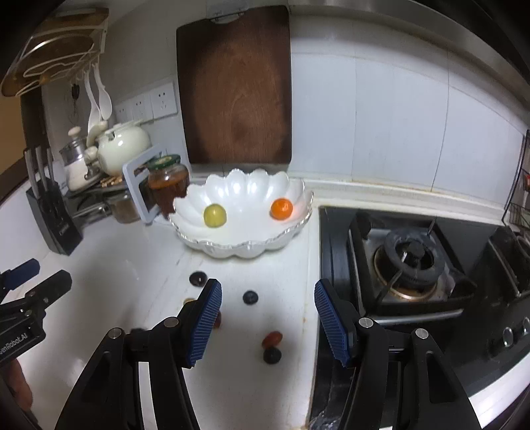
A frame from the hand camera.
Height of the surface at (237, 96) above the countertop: 10.1 inches
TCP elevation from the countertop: 5.8 inches
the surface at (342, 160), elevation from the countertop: 3.8 inches
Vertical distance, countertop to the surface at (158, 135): 7.4 inches
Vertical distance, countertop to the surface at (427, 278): 1.8 inches
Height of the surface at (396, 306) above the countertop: 1.8 inches
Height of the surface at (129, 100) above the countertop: 12.8 inches
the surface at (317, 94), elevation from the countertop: 10.0 inches
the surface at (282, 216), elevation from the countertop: 0.9 inches
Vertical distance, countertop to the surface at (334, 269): 0.0 inches
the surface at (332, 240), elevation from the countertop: 0.0 inches
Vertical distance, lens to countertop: 10.1 inches
